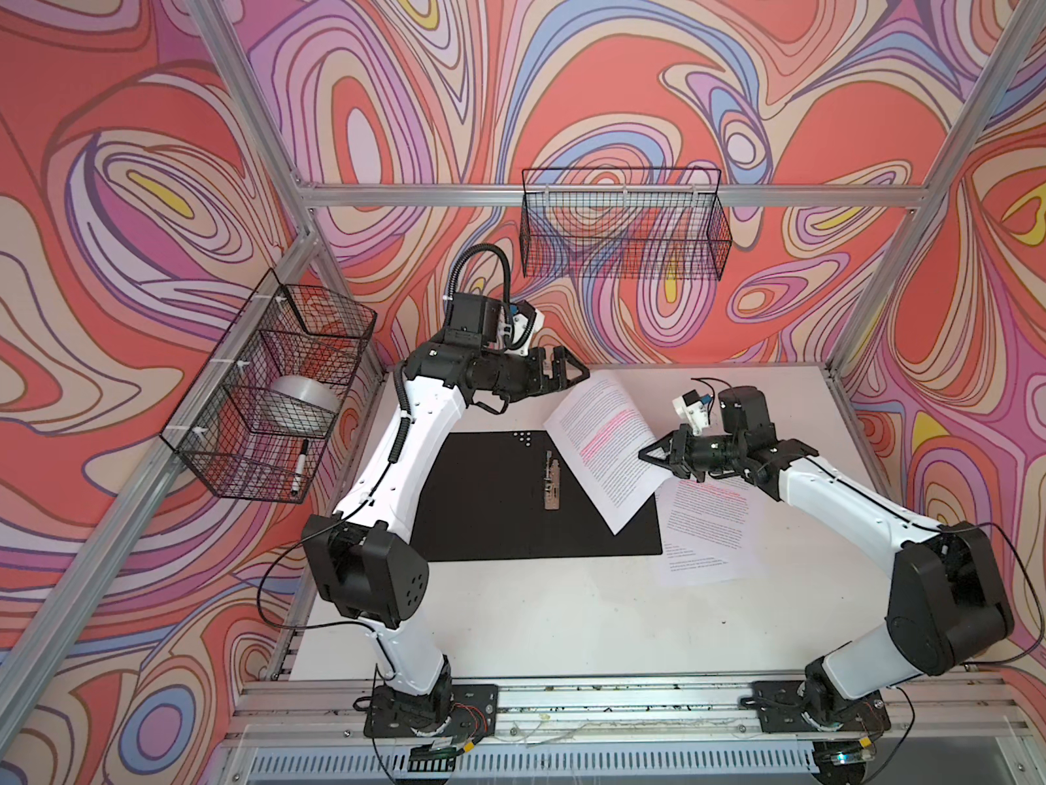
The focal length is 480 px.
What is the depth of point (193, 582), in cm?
68.4
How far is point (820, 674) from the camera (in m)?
0.665
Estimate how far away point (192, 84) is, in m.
0.694
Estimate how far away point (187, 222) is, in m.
0.675
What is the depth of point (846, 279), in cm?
110.2
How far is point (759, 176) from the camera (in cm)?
93.0
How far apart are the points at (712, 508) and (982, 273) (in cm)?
62.1
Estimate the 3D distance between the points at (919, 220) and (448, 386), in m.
0.981
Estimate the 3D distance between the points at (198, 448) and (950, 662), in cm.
90.5
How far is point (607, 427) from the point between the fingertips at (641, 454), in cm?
9.4
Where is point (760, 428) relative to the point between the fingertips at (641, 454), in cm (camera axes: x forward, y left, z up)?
-14.8, -15.5, 5.0
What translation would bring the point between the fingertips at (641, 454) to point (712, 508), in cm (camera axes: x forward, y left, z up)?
14.3, -16.1, -12.2
